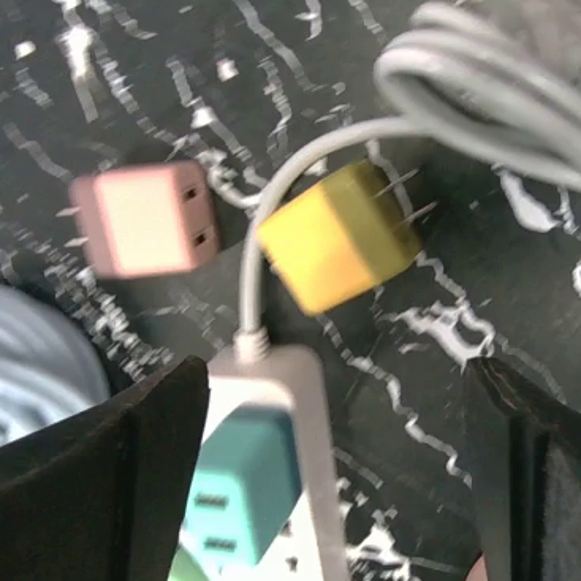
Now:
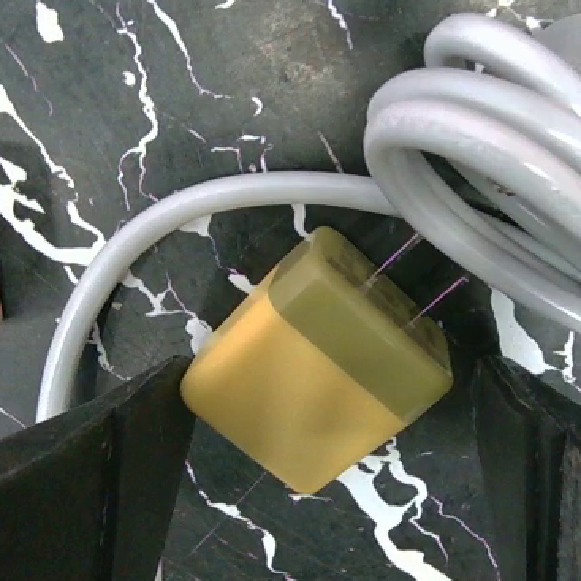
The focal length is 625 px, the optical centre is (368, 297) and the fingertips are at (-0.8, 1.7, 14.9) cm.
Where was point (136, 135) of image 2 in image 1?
[274, 122]
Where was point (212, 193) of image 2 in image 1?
[319, 144]
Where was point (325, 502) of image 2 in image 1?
[424, 351]
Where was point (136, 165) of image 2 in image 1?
[276, 139]
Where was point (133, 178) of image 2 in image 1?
[277, 147]
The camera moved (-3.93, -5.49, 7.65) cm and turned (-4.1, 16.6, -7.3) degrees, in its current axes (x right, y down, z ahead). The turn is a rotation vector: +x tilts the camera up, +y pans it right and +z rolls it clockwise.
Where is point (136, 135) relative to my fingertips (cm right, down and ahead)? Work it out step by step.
In image 1: (274, 122)
Lens distortion: small
With the camera's turn undone = (274, 122) rotated by (4.1, -16.6, 7.3) degrees = (100, 30)
Shift in y = 30 - 135 = -105 px
Pixels from centre = 30 - 297 = -267 px
Depth = (focal length · move down - pixels from centre · move ahead) / shift = (625 · (-5.49) - (-267) · 7.65) / (-105) = (-3431.25 - (-2042.55)) / (-105) = -1388.7 / (-105) = 13.2 cm
Right of the camera = (x - centre x) · depth / focal length = (136 - 368) · 13.2 / 625 = -4.9 cm
Down from the camera = (y - centre y) · depth / focal length = (135 - 297) · 13.2 / 625 = -3.4 cm
Offset = (right, down, depth) - fingertips = (-4.9, -3.4, 13.2) - (-0.8, 1.7, 14.9) = (-4.1, -5.1, -1.7) cm
If I closed now, would that point be between the fingertips? no
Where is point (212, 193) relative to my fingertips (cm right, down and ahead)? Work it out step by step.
In image 1: (319, 144)
Lens distortion: small
With the camera's turn undone = (319, 144) rotated by (4.1, -16.6, 7.3) degrees = (150, 66)
Shift in y = 66 - 193 = -127 px
Pixels from centre = 66 - 297 = -231 px
Depth = (focal length · move down - pixels from centre · move ahead) / shift = (625 · (-5.49) - (-231) · 7.65) / (-127) = (-3431.25 - (-1767.15)) / (-127) = -1664.1 / (-127) = 13.1 cm
Right of the camera = (x - centre x) · depth / focal length = (212 - 368) · 13.1 / 625 = -3.3 cm
Down from the camera = (y - centre y) · depth / focal length = (193 - 297) · 13.1 / 625 = -2.2 cm
Offset = (right, down, depth) - fingertips = (-3.3, -2.2, 13.1) - (-0.8, 1.7, 14.9) = (-2.5, -3.9, -1.8) cm
If I closed now, would that point be between the fingertips? no
